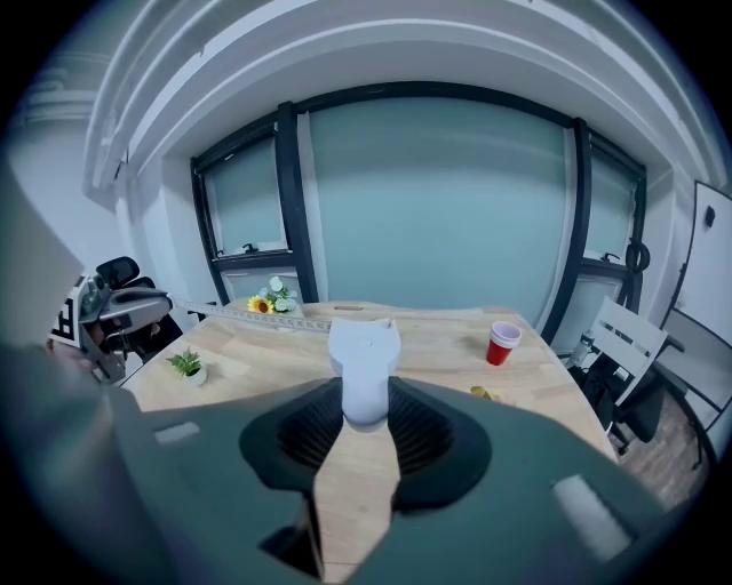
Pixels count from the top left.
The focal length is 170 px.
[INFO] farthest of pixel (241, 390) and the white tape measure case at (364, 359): pixel (241, 390)
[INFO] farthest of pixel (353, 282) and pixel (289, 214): pixel (353, 282)
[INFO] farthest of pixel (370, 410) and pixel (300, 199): pixel (300, 199)
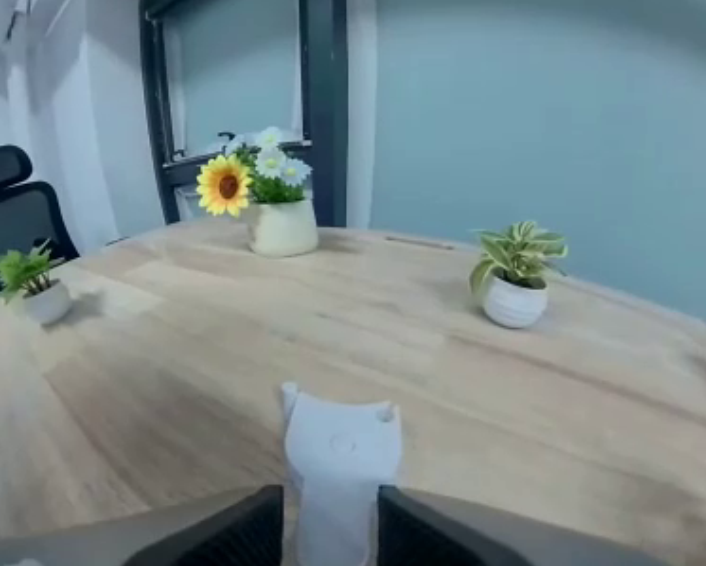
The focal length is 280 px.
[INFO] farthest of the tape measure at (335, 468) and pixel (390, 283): pixel (390, 283)
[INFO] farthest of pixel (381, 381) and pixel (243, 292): pixel (243, 292)
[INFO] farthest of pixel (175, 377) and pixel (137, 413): pixel (175, 377)
